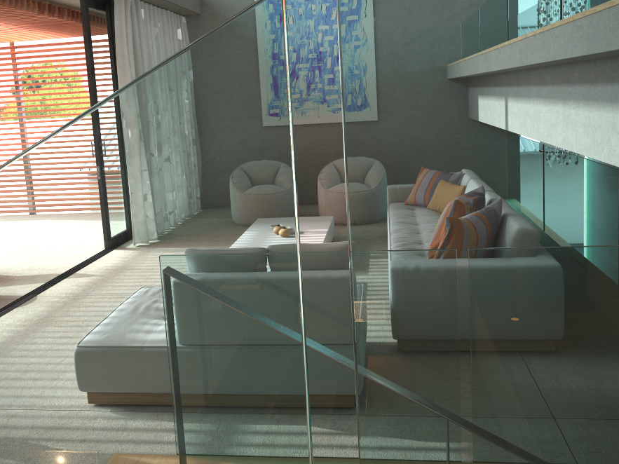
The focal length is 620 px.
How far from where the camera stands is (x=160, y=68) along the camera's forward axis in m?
0.53

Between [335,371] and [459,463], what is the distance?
7.65 feet

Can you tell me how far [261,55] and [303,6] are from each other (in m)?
8.83

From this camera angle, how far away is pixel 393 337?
562mm

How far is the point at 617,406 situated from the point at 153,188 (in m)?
0.45

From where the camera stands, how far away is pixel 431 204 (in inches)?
20.9

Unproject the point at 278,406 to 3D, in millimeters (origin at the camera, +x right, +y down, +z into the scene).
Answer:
(-29, 161, 590)

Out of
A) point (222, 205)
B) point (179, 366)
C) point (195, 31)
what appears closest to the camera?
point (222, 205)

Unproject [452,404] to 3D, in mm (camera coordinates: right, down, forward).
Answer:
(127, 152, 569)

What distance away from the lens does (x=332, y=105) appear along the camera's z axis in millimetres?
9052

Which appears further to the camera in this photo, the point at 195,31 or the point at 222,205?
the point at 195,31

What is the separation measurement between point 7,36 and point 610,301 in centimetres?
985

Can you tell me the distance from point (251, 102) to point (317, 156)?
8814mm

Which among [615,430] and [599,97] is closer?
[599,97]

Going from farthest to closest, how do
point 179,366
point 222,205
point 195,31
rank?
point 195,31 → point 179,366 → point 222,205

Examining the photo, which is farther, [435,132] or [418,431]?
[418,431]

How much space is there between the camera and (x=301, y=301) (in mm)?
566

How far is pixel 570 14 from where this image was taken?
483 mm

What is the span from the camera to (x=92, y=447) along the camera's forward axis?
0.62 meters

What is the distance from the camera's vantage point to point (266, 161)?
54 cm

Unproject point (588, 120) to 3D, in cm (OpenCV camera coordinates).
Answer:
(23, -9, 50)

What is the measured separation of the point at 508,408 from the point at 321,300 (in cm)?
225

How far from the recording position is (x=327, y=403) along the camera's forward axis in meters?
2.91
